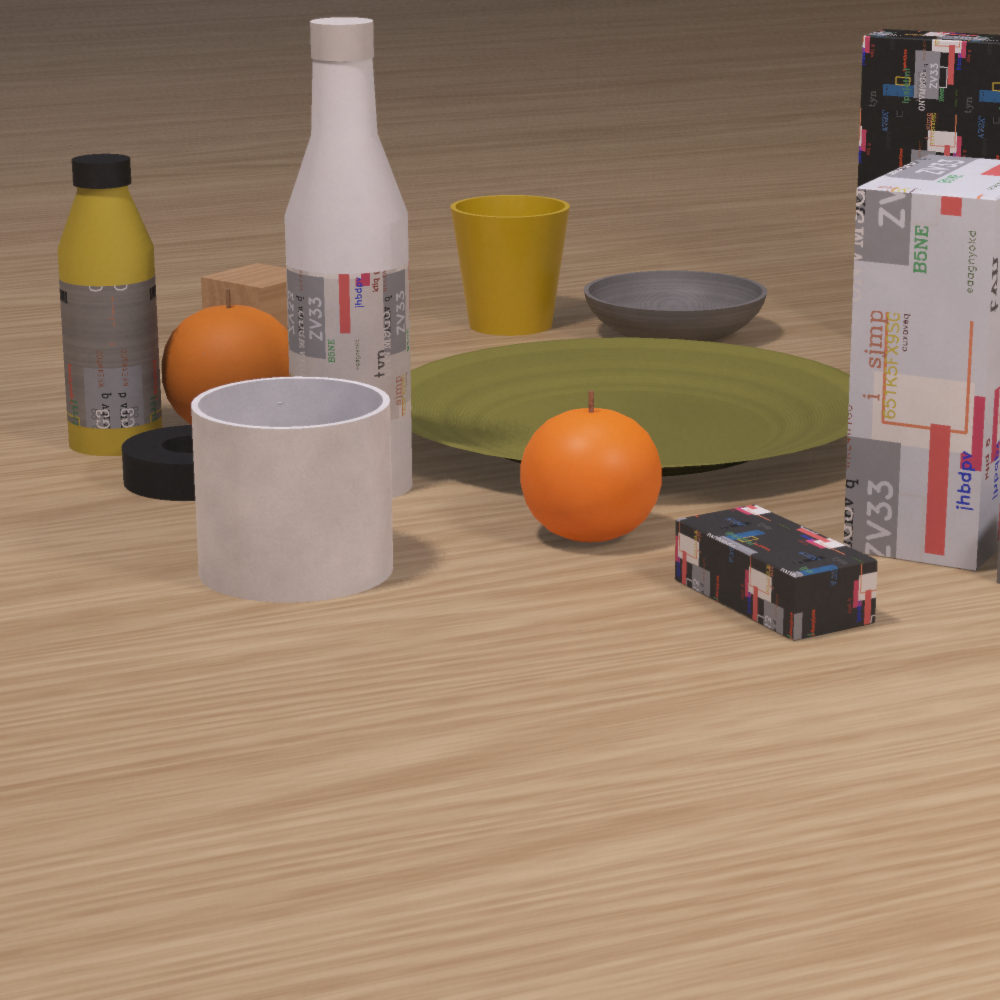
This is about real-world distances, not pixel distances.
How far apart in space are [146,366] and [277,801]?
0.463 m

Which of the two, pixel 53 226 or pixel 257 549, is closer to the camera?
pixel 257 549

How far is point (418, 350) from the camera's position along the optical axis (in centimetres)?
153.4

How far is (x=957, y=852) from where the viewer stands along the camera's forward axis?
86.0 cm

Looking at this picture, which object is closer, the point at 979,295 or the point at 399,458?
the point at 979,295

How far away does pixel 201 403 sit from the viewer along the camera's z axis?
3.704 feet

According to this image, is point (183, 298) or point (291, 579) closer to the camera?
point (291, 579)

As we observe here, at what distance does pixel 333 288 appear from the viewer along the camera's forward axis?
1208 millimetres

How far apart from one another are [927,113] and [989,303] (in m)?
0.419

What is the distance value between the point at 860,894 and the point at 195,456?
409 millimetres

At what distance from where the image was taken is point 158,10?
3.266m

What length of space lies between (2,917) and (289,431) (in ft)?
1.044

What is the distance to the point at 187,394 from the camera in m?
1.327

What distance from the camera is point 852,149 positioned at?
221.8 cm

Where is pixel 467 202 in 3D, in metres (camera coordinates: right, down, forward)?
(-0.020, -0.188, 1.591)

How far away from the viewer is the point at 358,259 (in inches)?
47.42

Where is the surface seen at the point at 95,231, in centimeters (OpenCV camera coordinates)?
(-20.7, -13.7, 129.0)
